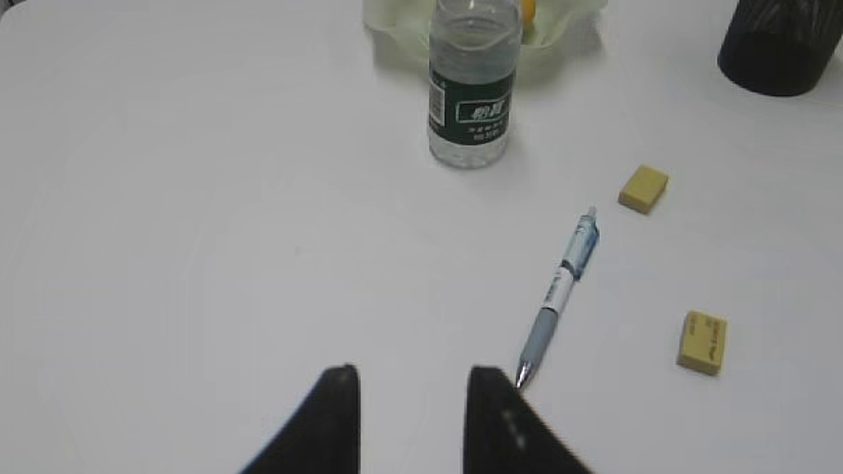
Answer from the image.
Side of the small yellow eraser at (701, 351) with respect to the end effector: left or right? right
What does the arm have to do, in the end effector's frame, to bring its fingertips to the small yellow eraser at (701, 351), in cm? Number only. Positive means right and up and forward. (16.6, -12.8, 23.6)
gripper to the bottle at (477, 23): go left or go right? right
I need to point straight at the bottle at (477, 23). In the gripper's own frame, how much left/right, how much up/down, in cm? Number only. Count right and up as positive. (4.6, 4.1)
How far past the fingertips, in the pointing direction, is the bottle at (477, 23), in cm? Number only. 33.9
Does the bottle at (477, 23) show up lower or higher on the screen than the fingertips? higher
